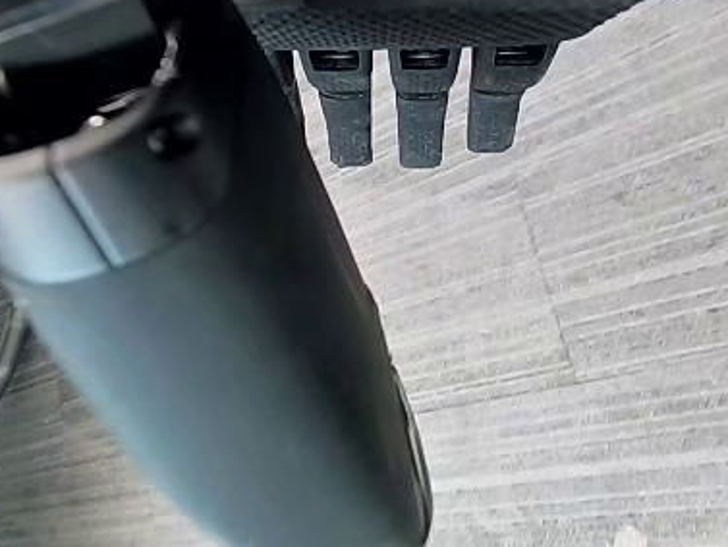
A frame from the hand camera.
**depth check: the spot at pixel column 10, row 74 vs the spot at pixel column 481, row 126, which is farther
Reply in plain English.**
The spot at pixel column 481, row 126 is the more distant one.

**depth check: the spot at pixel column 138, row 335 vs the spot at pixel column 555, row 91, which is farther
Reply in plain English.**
The spot at pixel column 555, row 91 is the more distant one.

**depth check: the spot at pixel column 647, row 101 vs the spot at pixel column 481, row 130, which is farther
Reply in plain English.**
The spot at pixel column 647, row 101 is the more distant one.

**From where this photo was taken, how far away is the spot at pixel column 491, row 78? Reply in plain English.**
That's 137 mm.

